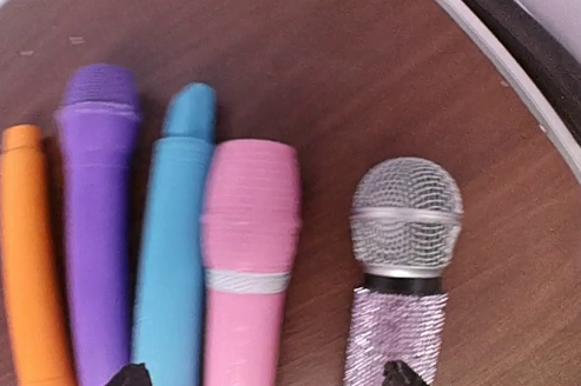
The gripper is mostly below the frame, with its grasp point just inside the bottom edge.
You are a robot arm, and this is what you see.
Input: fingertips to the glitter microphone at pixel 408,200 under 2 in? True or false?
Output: False
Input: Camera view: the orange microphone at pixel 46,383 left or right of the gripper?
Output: From what I can see, left.
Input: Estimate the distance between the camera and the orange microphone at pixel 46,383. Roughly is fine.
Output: Somewhere near 7 in.
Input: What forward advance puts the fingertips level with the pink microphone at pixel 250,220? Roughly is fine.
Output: 4 in or so.
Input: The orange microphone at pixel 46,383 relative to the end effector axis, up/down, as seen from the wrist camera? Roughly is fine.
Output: You need 4 in down.
